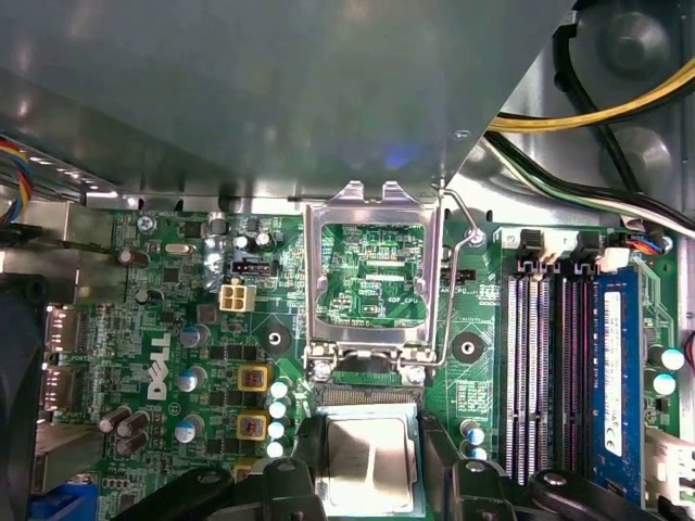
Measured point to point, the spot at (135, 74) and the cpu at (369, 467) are 13.8 centimetres apart.
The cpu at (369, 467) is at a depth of 15.2 centimetres.
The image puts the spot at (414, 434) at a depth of 15.4 centimetres.
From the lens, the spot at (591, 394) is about 15.6 centimetres away.
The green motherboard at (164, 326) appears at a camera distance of 17.3 centimetres.
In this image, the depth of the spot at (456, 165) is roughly 13.2 centimetres.
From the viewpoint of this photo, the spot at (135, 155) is 13.4 centimetres away.
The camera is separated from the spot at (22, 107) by 10.2 centimetres.
